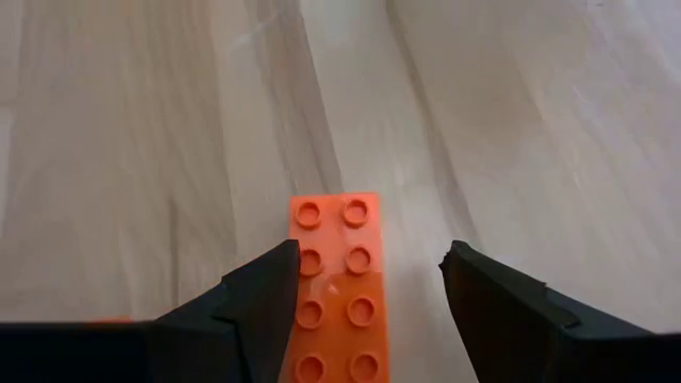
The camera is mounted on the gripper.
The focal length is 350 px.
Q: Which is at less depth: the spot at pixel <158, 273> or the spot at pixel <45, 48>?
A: spot at pixel <158, 273>
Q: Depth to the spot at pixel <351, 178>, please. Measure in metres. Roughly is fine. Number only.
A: 0.14
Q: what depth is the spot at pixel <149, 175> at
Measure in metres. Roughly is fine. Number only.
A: 0.14
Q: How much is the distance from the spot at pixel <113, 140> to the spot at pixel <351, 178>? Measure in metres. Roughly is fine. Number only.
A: 0.10
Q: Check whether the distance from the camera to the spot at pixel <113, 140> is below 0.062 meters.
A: no
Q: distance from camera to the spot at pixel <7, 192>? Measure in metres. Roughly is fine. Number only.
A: 0.14
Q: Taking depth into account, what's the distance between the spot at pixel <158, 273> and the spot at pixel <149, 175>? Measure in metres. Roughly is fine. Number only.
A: 0.04
